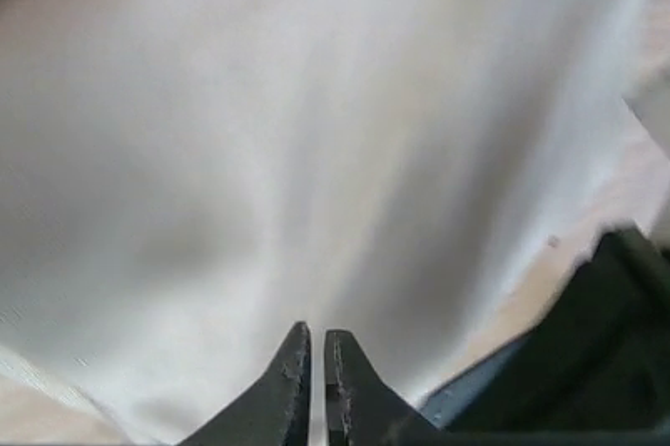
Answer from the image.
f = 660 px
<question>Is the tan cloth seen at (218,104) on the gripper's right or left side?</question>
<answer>Left, I think.</answer>
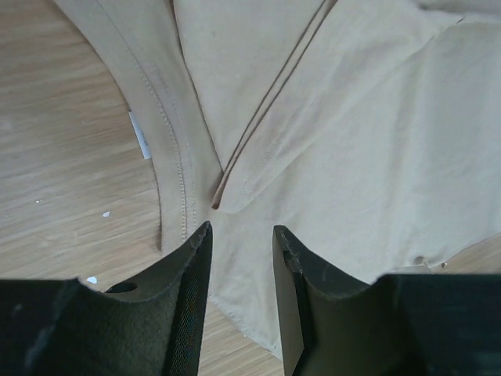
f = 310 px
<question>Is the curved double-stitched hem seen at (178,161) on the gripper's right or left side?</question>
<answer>Left, I think.</answer>
